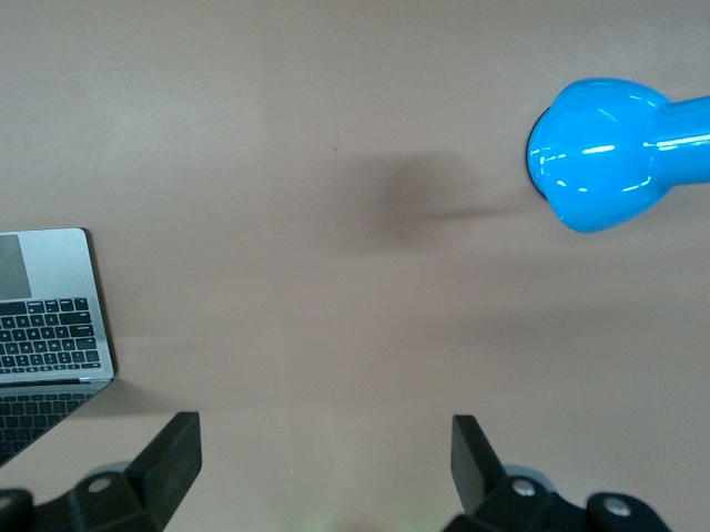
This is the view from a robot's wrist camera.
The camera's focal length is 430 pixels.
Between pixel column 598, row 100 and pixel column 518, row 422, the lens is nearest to pixel column 598, row 100.
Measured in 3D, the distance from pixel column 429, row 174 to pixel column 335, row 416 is 14.2 inches.
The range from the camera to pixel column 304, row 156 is 21.1 inches.
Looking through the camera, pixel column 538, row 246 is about 22.3 inches away.
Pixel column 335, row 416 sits 24.2 inches from the camera.
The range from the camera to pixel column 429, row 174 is 21.4 inches.
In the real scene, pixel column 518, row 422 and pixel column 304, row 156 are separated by 18.9 inches, point to point.
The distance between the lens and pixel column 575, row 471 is 25.2 inches.
